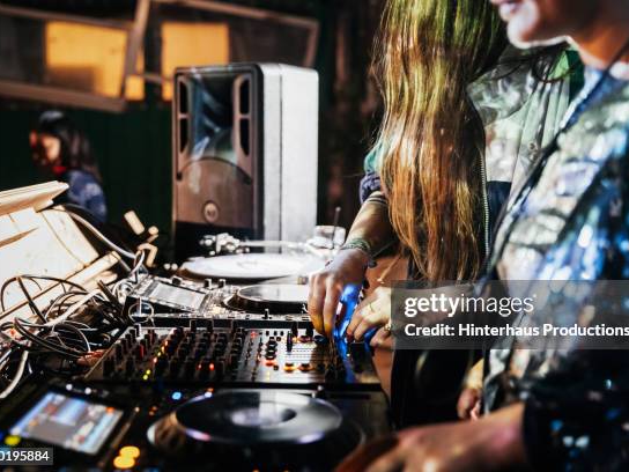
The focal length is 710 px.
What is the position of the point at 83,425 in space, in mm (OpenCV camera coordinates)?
(-252, 206, 780)

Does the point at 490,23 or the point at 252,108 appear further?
the point at 252,108

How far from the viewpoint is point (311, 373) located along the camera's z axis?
105 centimetres

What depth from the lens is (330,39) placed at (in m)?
6.14

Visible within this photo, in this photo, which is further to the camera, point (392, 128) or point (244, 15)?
point (244, 15)

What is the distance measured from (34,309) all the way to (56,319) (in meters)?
0.07

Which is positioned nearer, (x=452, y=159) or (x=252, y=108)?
(x=452, y=159)

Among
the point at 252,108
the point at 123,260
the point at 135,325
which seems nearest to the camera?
the point at 135,325

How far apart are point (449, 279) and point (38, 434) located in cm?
92

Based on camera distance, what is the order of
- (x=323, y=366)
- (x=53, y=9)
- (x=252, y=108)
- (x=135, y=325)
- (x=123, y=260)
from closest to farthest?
(x=323, y=366) → (x=135, y=325) → (x=123, y=260) → (x=252, y=108) → (x=53, y=9)

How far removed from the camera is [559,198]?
757 millimetres

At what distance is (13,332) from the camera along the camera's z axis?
4.23 feet

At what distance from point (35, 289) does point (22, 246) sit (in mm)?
142

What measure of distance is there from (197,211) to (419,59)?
52.9 inches

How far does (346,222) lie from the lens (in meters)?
5.89

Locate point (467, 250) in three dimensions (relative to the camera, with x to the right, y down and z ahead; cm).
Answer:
(31, 3, 143)

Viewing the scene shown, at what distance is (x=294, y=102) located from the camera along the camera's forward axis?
253 centimetres

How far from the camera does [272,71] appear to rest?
2462mm

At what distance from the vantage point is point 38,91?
596cm

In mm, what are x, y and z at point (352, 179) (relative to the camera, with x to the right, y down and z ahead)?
(306, -457, 5777)

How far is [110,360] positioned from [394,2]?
3.05 ft

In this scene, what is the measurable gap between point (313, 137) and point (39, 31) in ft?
14.0

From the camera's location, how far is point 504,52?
4.56 ft
